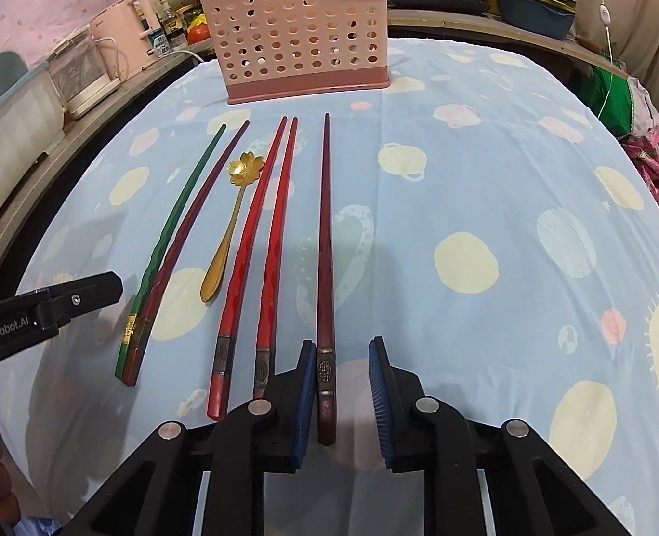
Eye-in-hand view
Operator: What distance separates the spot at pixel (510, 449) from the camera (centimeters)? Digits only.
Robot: 5.3
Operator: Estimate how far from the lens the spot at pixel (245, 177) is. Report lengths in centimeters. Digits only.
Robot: 19.9
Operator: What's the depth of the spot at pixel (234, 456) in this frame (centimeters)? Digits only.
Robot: 5.7
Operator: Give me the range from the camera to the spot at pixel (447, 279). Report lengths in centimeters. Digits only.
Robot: 13.5
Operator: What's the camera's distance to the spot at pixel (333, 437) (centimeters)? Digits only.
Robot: 10.5
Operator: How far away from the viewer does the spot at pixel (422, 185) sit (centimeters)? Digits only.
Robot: 17.2
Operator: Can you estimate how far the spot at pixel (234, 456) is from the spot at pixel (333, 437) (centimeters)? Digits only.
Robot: 5.8
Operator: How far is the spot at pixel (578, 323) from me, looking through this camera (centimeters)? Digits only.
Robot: 10.8
